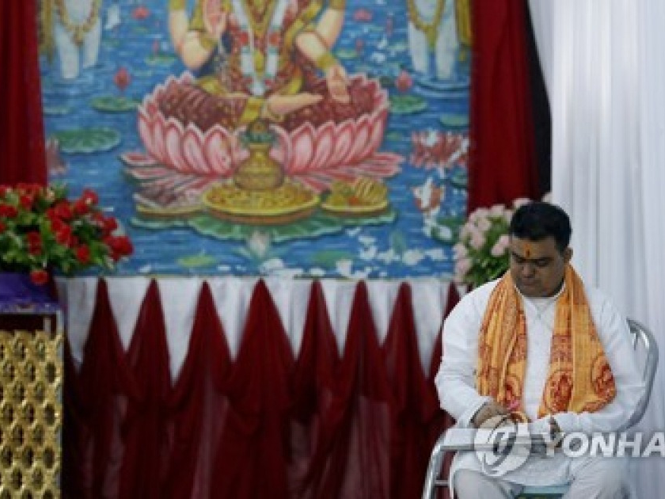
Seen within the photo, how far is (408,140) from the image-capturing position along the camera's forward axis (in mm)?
14210

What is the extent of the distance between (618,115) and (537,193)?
2409 mm

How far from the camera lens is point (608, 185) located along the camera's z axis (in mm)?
11957

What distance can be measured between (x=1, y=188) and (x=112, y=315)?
1.05 metres

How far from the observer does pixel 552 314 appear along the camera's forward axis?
32.2 ft

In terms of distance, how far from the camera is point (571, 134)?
12.9 metres

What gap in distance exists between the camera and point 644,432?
11.0 meters

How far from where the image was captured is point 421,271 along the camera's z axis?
14.1 m

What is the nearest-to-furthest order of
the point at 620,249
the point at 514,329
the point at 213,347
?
the point at 514,329
the point at 620,249
the point at 213,347

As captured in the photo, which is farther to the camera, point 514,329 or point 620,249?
point 620,249

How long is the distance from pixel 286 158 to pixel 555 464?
4.95m

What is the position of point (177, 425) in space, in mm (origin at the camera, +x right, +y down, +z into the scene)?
(-678, 771, 13792)

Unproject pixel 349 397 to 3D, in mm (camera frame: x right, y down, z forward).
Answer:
(74, 645, 13765)

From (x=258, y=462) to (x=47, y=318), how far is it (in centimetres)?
129

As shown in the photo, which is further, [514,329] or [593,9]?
[593,9]

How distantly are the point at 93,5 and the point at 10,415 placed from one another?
87.7 inches

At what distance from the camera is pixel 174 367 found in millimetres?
13847

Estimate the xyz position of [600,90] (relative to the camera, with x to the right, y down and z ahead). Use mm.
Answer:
(1056, -625, 12402)

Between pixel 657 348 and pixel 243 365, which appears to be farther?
pixel 243 365

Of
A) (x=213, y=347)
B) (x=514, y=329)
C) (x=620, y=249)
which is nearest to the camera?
(x=514, y=329)

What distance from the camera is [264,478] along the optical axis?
13728 millimetres

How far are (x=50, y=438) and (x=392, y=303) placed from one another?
1917 millimetres

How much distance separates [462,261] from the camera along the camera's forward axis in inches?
532
